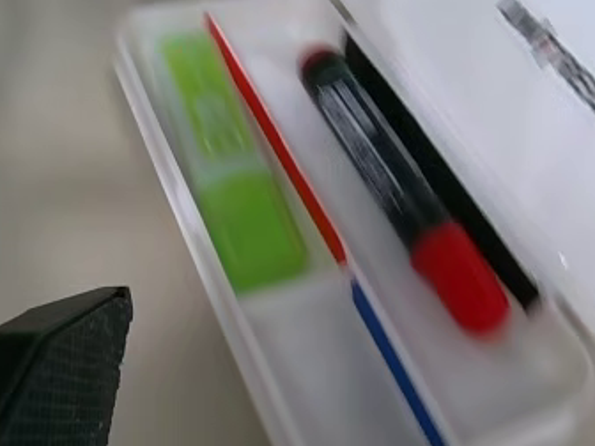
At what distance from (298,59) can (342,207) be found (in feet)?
0.261

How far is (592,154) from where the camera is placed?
0.228 metres

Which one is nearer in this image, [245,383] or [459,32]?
[245,383]

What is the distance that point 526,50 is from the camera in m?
0.247

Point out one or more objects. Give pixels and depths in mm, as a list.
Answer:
- red marker (394, 190): 226 mm
- green marker (227, 163): 226 mm

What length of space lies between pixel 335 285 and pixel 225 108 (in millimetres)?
73

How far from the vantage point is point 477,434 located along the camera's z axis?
0.182 metres

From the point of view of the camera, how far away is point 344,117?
0.803 ft

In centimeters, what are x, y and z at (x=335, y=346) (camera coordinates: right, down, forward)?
(1.1, 3.7, 20.9)

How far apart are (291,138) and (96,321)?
0.593 feet

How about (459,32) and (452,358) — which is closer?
(452,358)

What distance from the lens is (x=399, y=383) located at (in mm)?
190

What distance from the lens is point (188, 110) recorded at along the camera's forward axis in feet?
0.794

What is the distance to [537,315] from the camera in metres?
0.211

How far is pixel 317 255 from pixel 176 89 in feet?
0.267

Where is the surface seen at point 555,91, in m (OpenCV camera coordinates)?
(0.088, -0.045, 0.238)

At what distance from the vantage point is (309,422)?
7.52 inches
